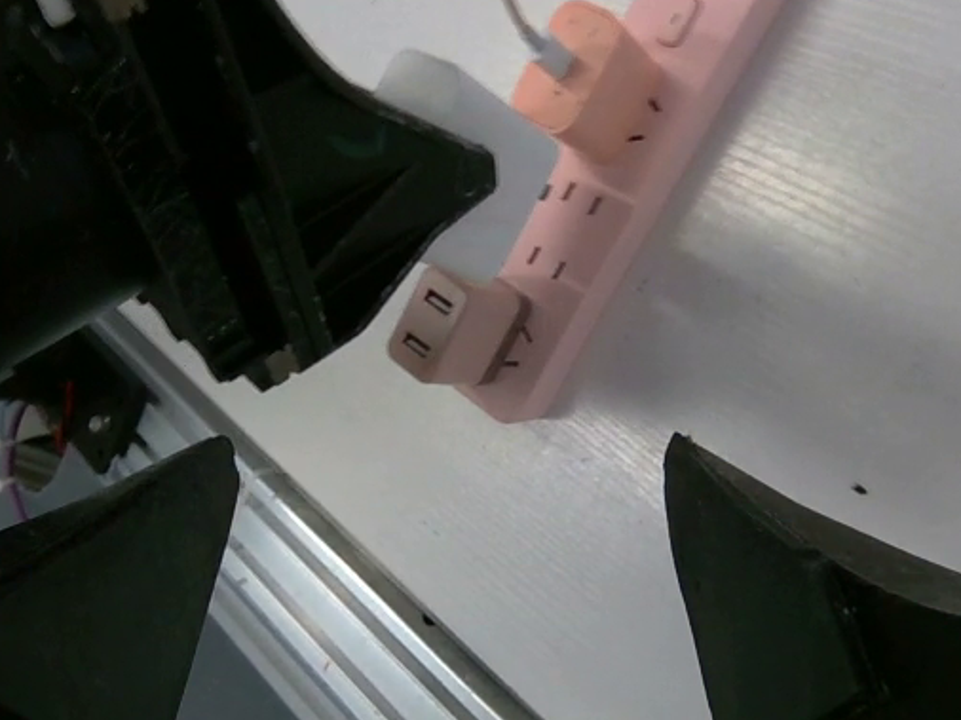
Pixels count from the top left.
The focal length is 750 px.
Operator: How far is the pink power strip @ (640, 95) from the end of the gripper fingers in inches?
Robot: 6.9
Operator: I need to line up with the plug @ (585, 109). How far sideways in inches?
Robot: right 1.6
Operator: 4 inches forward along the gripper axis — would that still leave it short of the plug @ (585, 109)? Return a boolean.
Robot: True
